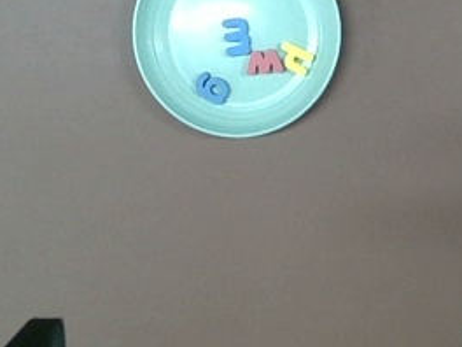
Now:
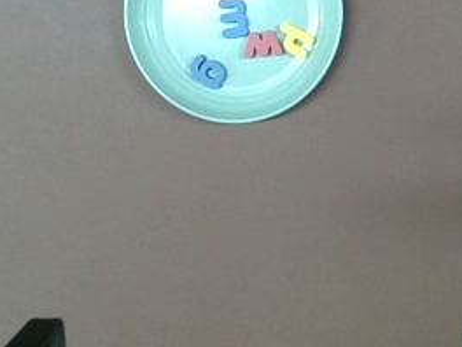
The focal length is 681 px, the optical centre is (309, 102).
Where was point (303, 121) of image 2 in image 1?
[303, 136]
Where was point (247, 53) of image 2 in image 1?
[250, 70]
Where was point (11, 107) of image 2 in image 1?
[23, 122]
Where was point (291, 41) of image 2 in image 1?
[291, 59]
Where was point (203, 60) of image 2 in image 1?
[208, 77]
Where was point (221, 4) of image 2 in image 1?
[225, 24]
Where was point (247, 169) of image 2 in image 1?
[249, 181]
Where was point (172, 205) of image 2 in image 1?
[177, 217]
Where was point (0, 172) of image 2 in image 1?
[12, 184]
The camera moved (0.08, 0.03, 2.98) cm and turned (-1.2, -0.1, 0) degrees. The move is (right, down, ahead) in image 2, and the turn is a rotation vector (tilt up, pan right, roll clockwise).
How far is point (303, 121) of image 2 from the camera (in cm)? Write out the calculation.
Match in image 1: (303, 136)
Lens distortion: small
Without the rotation = (303, 136) rotated by (1.2, 0.1, 0) degrees = (304, 122)
Parallax in x = 304 - 303 = 1 px, too small to triangulate
Depth by eye ≈ 65.1 cm
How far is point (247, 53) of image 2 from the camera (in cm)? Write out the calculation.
Match in image 1: (250, 70)
Lens distortion: small
Without the rotation = (250, 70) rotated by (1.2, 0.1, 0) degrees = (251, 56)
Parallax in x = 251 - 247 = 4 px, too small to triangulate
Depth by eye ≈ 63.9 cm
